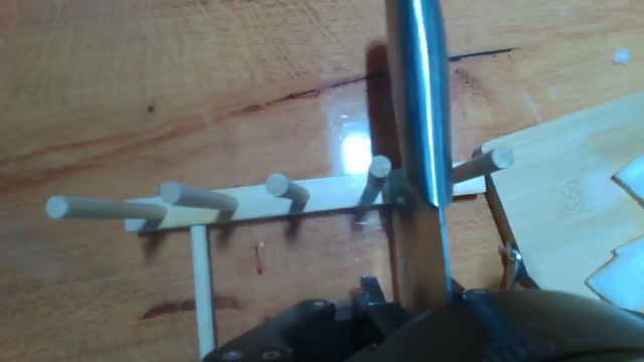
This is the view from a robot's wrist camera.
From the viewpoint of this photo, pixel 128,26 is 12.7 inches away.
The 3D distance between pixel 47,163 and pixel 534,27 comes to 13.7 inches.
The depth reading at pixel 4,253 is 12.8 inches.
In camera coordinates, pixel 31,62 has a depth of 12.9 inches.
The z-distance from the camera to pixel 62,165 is 12.6 inches.
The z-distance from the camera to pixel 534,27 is 12.2 inches.
